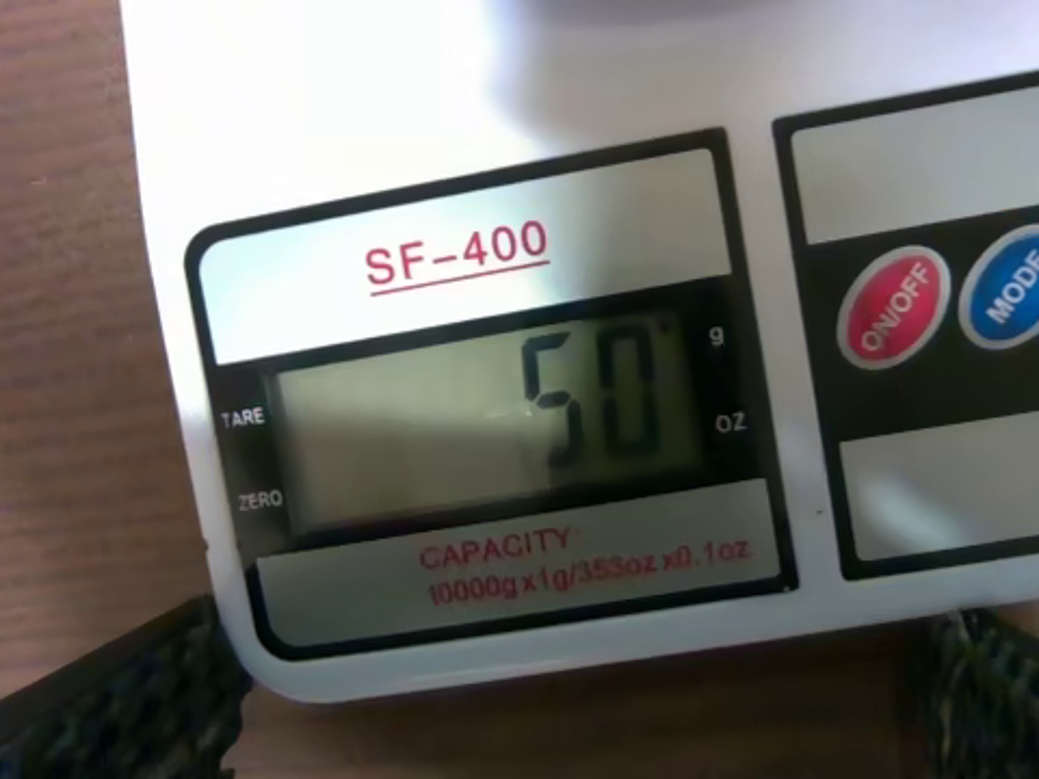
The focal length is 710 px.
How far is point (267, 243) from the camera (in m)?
0.088
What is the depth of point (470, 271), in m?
0.087
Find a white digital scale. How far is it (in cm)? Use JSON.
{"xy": [719, 312], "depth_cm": 8.6}
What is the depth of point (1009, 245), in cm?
8.4
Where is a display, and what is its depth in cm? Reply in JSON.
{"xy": [535, 410], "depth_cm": 8.7}
